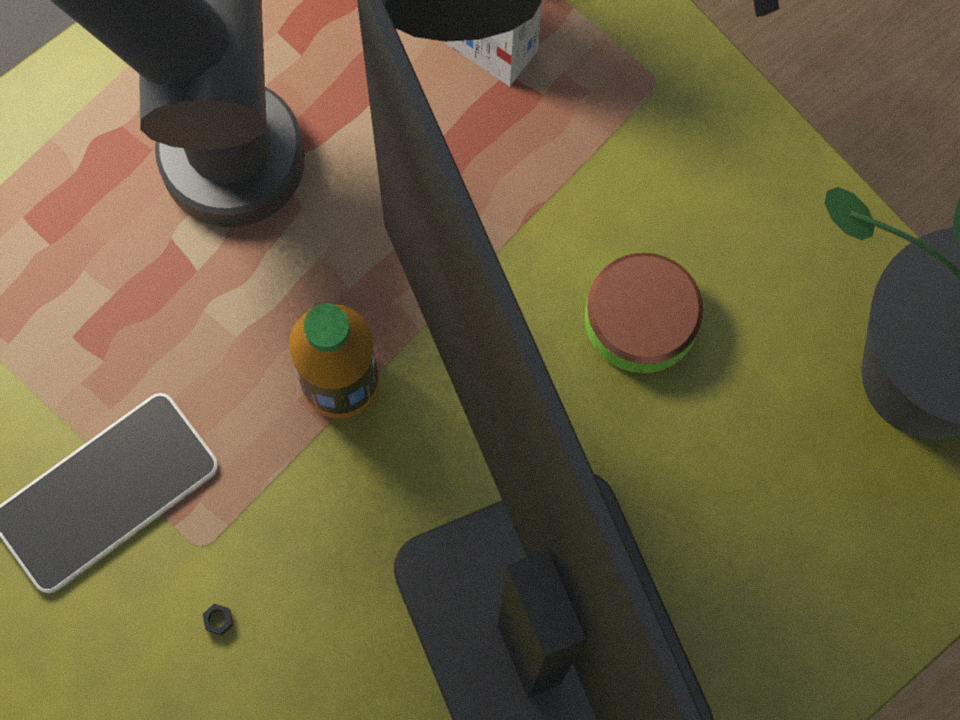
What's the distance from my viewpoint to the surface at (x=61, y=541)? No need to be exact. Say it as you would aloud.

Four feet

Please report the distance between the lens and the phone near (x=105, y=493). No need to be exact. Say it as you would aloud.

Four feet

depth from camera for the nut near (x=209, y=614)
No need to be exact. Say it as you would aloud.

Four feet

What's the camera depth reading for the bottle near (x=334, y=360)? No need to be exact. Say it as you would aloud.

Four feet

